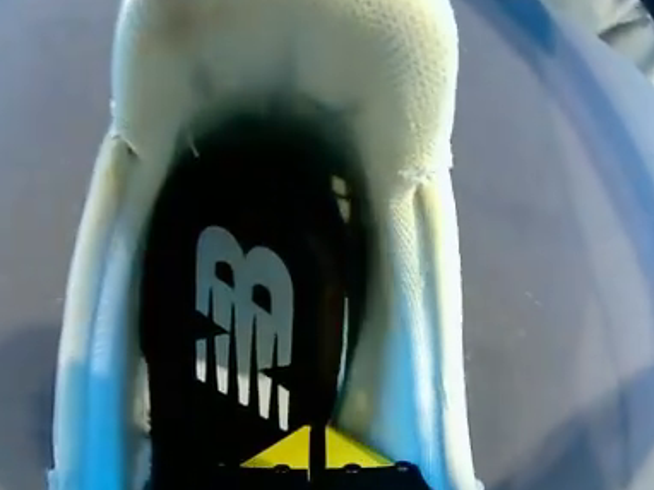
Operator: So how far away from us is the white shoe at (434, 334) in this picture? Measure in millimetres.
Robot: 62 mm
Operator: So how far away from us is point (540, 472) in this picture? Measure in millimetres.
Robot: 154 mm
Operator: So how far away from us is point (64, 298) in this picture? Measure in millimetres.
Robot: 121 mm
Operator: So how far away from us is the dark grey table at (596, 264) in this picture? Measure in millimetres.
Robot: 190 mm
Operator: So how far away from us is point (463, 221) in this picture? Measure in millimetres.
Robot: 168 mm
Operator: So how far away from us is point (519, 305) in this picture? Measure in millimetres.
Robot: 168 mm
